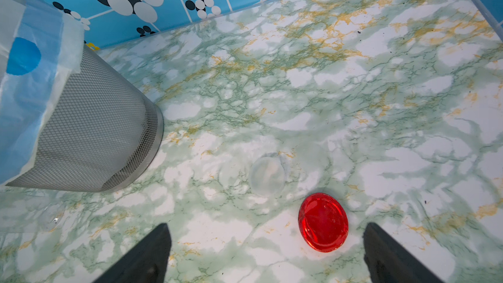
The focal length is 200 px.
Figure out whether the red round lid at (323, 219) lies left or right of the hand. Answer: Right.
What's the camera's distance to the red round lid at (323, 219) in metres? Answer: Approximately 0.256 meters.
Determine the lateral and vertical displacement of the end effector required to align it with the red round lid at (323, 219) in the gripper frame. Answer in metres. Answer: Right: 0.077 meters; down: 0.132 meters.
